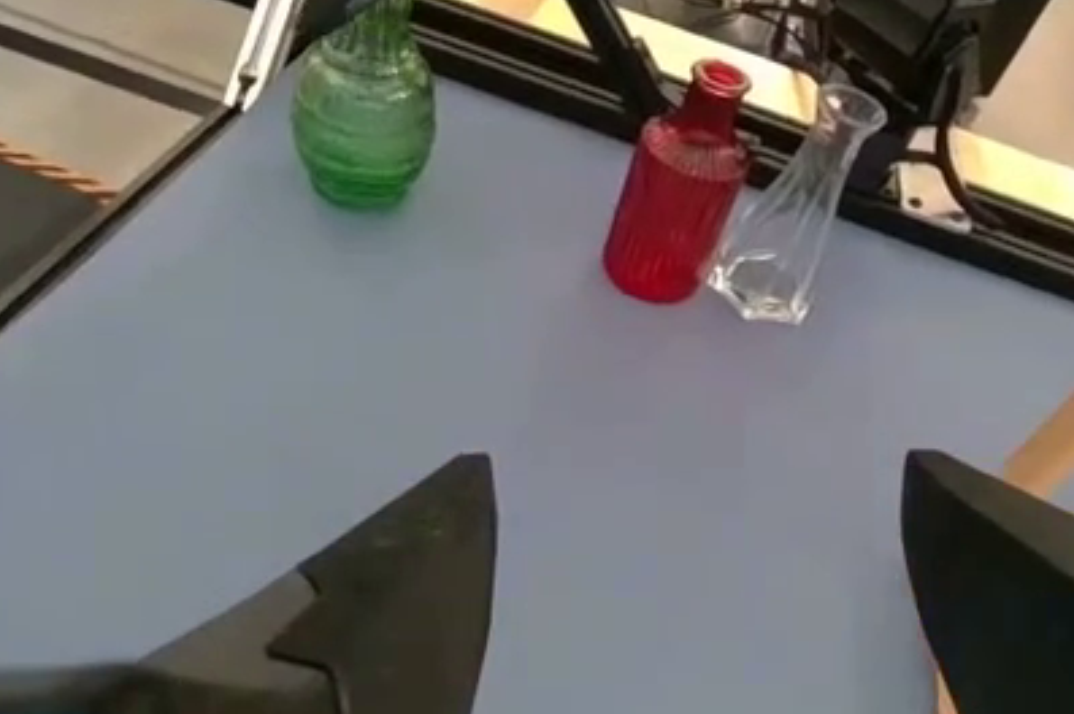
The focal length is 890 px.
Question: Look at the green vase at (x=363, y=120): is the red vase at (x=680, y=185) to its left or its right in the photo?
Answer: right

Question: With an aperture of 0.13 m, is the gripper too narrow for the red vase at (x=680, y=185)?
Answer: no

